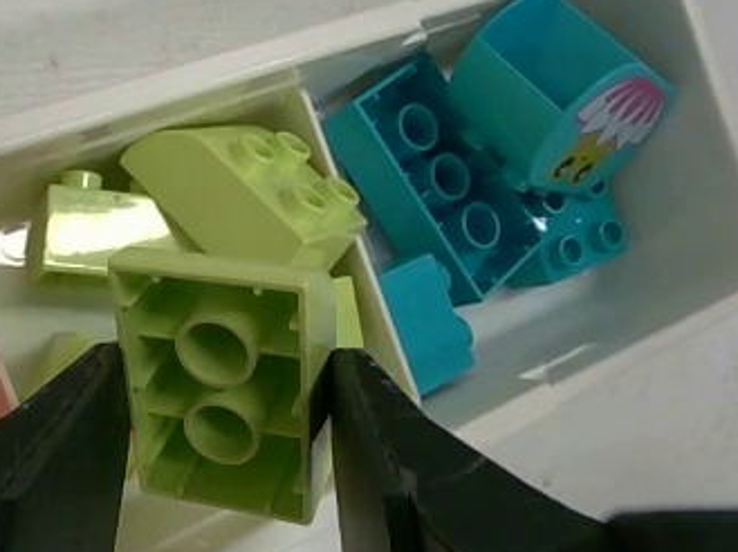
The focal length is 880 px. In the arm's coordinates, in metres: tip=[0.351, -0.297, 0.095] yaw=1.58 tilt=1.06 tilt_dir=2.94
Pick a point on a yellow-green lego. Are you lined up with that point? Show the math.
Yellow-green lego: pixel (241, 189)
Where the gripper would land, going straight down: (244, 366)
Gap right in the picture ≈ 0.008 m
Gap up in the picture ≈ 0.038 m
Picture right, in the arm's axes = (cos(yaw), sin(yaw)) = (cos(1.58), sin(1.58)) = (-0.009, 1.000)
Picture up, in the arm's axes = (-sin(yaw), cos(yaw)) = (-1.000, -0.009)
Move = gap right × picture right + gap up × picture up = 0.008 × (-0.009, 1.000) + 0.038 × (-1.000, -0.009) = (-0.038, 0.008) m
Target = tip + move = (0.351, -0.297) + (-0.038, 0.008) = (0.313, -0.289) m
Distance to move = √((-0.038)² + 0.008²) = 0.039 m
Lined up (within 0.02 m)? 0.039 ≥ 0.02, so no
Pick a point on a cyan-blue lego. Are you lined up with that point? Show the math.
Cyan-blue lego: pixel (436, 337)
Where the gripper would land, going straight down: (244, 366)
Gap right in the picture ≈ 0.066 m
Gap up in the picture ≈ 0.008 m
Picture right, in the arm's axes = (cos(yaw), sin(yaw)) = (cos(1.58), sin(1.58)) = (-0.009, 1.000)
Picture up, in the arm's axes = (-sin(yaw), cos(yaw)) = (-1.000, -0.009)
Move = gap right × picture right + gap up × picture up = 0.066 × (-0.009, 1.000) + 0.008 × (-1.000, -0.009) = (-0.009, 0.066) m
Target = tip + move = (0.351, -0.297) + (-0.009, 0.066) = (0.342, -0.231) m
Distance to move = √((-0.009)² + 0.066²) = 0.067 m
Lined up (within 0.02 m)? 0.067 ≥ 0.02, so no
